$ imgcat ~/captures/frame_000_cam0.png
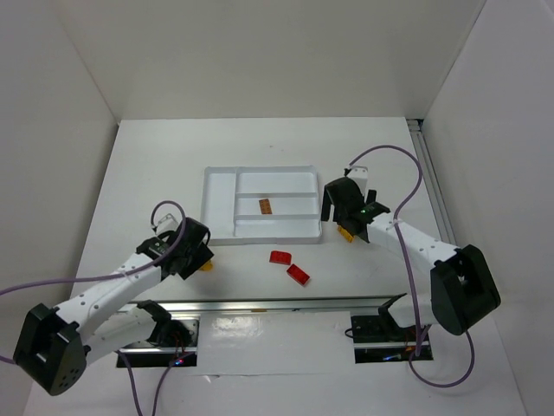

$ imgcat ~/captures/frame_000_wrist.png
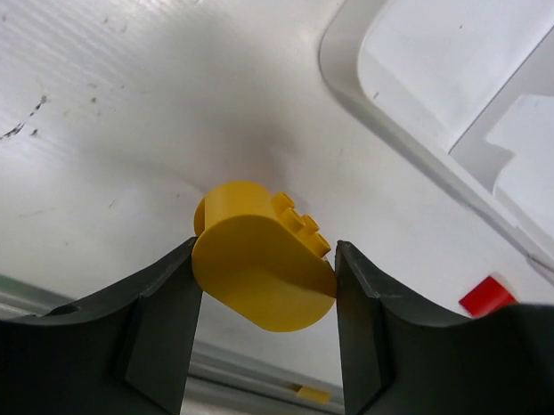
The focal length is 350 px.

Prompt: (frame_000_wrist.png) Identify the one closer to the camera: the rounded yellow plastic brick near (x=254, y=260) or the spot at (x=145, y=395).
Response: The spot at (x=145, y=395).

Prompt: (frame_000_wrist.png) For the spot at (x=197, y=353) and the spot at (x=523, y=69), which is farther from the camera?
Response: The spot at (x=197, y=353).

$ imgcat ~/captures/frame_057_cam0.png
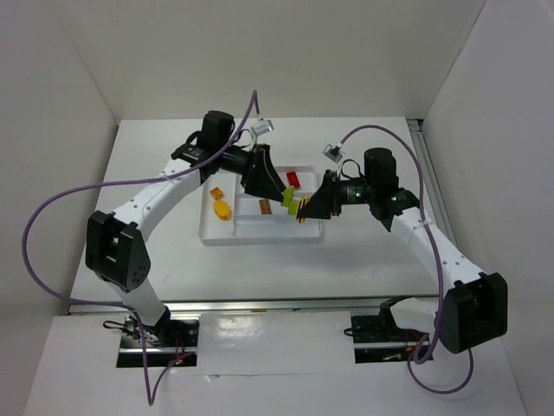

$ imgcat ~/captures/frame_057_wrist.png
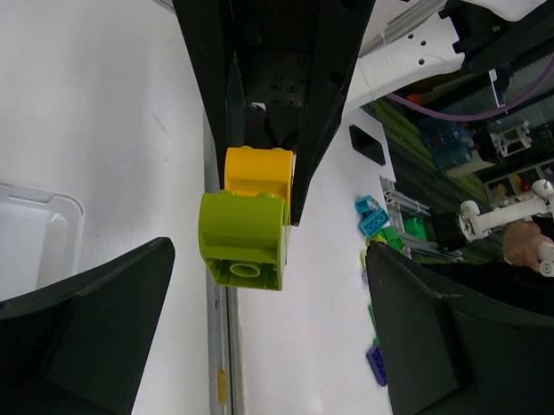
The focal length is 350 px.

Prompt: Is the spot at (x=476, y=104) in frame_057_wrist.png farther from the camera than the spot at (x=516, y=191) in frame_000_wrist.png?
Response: Yes.

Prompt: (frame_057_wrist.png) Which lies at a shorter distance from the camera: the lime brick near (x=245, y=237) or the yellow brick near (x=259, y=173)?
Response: The lime brick.

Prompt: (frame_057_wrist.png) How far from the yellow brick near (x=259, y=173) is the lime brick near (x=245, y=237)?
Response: About 44 millimeters.

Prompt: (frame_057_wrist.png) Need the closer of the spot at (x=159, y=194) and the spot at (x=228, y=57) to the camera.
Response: The spot at (x=228, y=57).

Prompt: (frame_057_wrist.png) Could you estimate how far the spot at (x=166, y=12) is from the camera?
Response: About 569 millimeters.

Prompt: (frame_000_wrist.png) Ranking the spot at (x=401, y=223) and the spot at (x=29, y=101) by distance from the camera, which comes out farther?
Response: The spot at (x=401, y=223).

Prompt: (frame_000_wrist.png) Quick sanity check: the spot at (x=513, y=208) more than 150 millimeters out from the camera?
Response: Yes.

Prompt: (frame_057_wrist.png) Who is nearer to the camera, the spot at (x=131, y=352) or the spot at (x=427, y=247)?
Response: The spot at (x=131, y=352).

